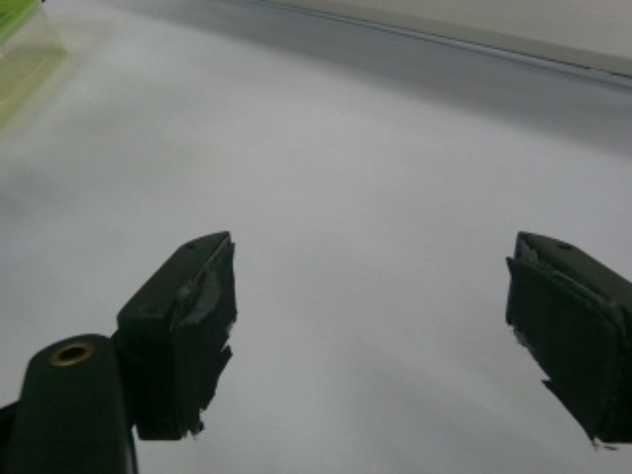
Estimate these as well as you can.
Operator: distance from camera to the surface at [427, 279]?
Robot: The depth is 185 mm.
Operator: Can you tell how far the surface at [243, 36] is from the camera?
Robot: About 327 mm from the camera.
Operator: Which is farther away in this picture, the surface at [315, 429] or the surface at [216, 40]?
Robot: The farther one is the surface at [216, 40].
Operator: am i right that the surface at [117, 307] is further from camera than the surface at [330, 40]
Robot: No.
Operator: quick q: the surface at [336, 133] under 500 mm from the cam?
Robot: Yes.
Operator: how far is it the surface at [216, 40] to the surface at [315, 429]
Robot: Roughly 293 mm.
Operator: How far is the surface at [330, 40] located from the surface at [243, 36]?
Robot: 74 mm
